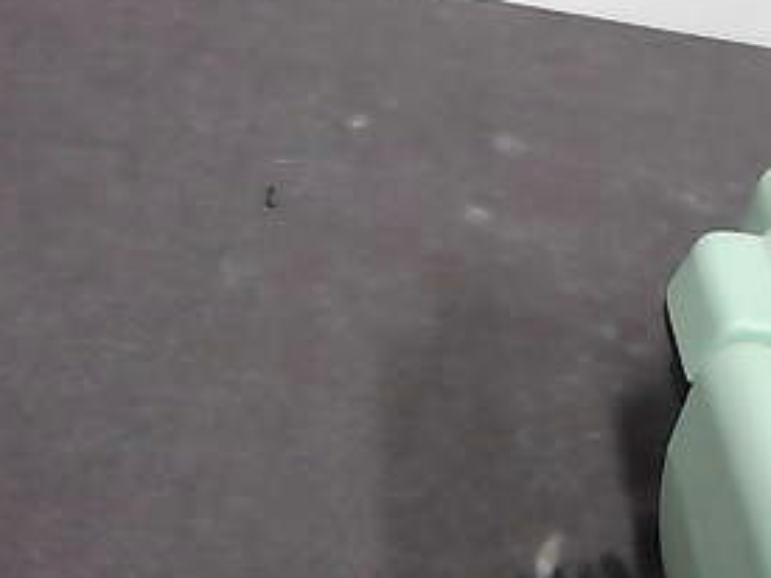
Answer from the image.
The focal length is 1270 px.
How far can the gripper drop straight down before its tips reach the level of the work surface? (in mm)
Approximately 127 millimetres.
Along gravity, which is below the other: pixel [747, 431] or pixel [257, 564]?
Pixel [257, 564].
